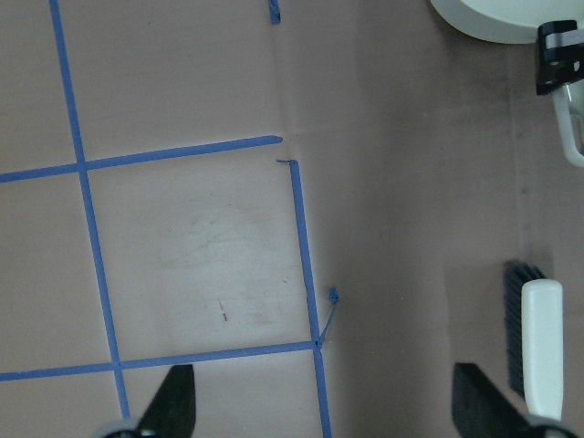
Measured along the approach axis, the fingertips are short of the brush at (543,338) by 0.254 m.
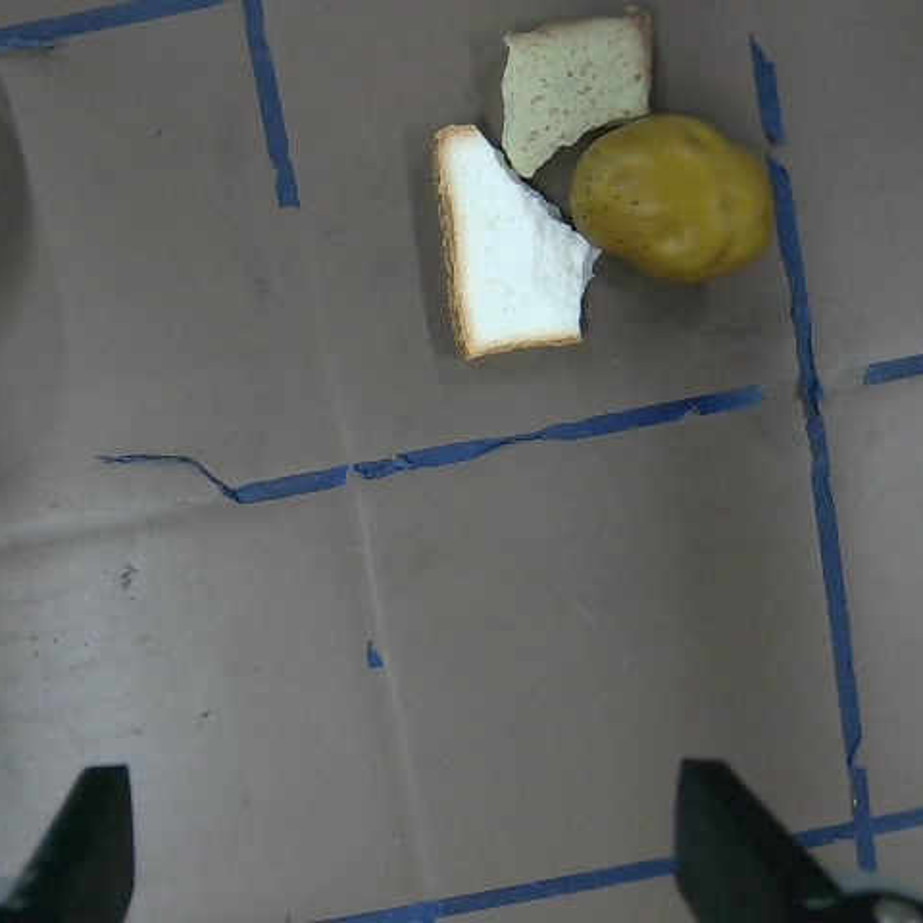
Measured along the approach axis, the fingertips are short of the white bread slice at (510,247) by 0.280 m.
